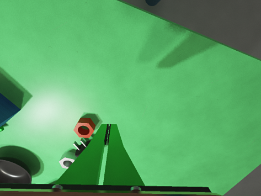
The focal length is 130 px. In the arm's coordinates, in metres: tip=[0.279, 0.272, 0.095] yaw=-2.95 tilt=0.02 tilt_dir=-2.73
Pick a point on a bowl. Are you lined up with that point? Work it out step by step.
Bowl: at (5, 170)
Going straight down, the gripper lands at: (112, 98)
Error right in the picture ~ -0.198 m
Error up in the picture ~ -0.142 m
Picture right, in the arm's axes = (cos(yaw), sin(yaw)) = (cos(-2.95), sin(-2.95)) = (-0.982, -0.190)
Picture up, in the arm's axes = (-sin(yaw), cos(yaw)) = (0.190, -0.982)
Move = error right * picture right + error up * picture up = -0.198 * (-0.982, -0.190) + (-0.142) * (0.190, -0.982) = (0.167, 0.177) m
New position = tip + move = (0.279, 0.272) + (0.167, 0.177) = (0.446, 0.449) m
Length of the move = sqrt(0.167**2 + 0.177**2) = 0.243 m
Lined up (within 0.02 m)? 0.243 >= 0.02, so no
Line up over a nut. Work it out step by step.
Nut: at (84, 131)
Going straight down, the gripper lands at: (112, 98)
Error right in the picture ~ -0.043 m
Error up in the picture ~ -0.052 m
Picture right, in the arm's axes = (cos(yaw), sin(yaw)) = (cos(-2.95), sin(-2.95)) = (-0.982, -0.190)
Picture up, in the arm's axes = (-sin(yaw), cos(yaw)) = (0.190, -0.982)
Move = error right * picture right + error up * picture up = -0.043 * (-0.982, -0.190) + (-0.052) * (0.190, -0.982) = (0.032, 0.059) m
New position = tip + move = (0.279, 0.272) + (0.032, 0.059) = (0.311, 0.331) m
Length of the move = sqrt(0.032**2 + 0.059**2) = 0.067 m
Lined up before the move (within 0.02 m)? 0.067 >= 0.02, so no
